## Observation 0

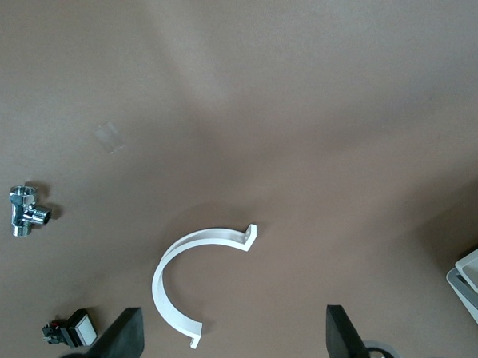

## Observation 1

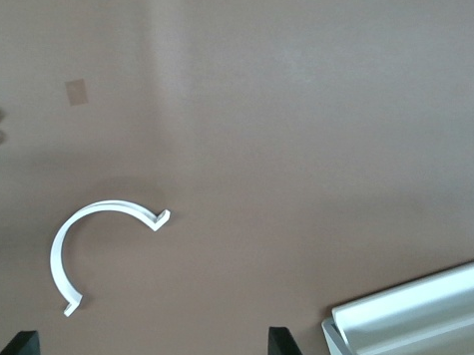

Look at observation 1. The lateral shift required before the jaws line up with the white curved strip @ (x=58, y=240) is 152 mm left.
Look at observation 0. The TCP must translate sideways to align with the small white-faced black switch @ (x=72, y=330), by 226 mm left.
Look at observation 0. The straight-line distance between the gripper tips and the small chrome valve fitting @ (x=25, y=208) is 310 mm.
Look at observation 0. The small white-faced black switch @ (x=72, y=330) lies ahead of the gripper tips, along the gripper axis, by 219 mm.
